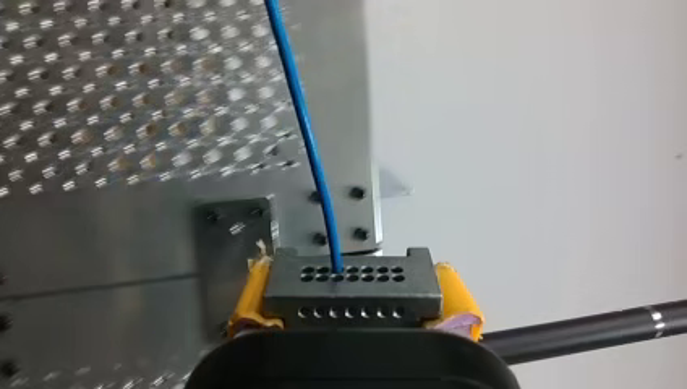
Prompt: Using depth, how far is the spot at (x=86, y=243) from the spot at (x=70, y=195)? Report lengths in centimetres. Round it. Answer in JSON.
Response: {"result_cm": 3}

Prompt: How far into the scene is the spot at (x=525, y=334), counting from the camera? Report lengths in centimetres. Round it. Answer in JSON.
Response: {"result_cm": 42}

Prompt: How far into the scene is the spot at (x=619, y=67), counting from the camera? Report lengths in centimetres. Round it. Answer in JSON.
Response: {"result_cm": 40}

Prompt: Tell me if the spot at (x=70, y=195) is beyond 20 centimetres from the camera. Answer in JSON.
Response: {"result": true}

